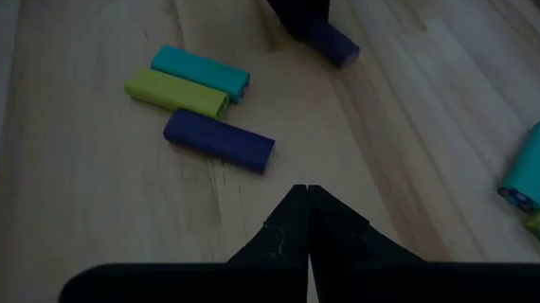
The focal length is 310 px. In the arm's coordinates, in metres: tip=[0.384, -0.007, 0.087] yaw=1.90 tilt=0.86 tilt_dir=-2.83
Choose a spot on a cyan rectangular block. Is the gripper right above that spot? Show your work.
Cyan rectangular block: at (177, 62)
Where the gripper would land: (290, 249)
Error right in the image ≈ -0.090 m
Error up in the image ≈ 0.139 m
Image right, in the arm's axes = (cos(yaw), sin(yaw)) = (cos(1.90), sin(1.90)) = (-0.323, 0.946)
Image up, in the arm's axes = (-sin(yaw), cos(yaw)) = (-0.946, -0.323)
Move = error right × image right + error up × image up = -0.090 × (-0.323, 0.946) + 0.139 × (-0.946, -0.323) = (-0.102, -0.130) m
New position = tip + move = (0.384, -0.007) + (-0.102, -0.130) = (0.282, -0.137) m
Length of the move = √((-0.102)² + (-0.130)²) = 0.165 m
Lined up (within 0.02 m)? 0.165 ≥ 0.02, so no
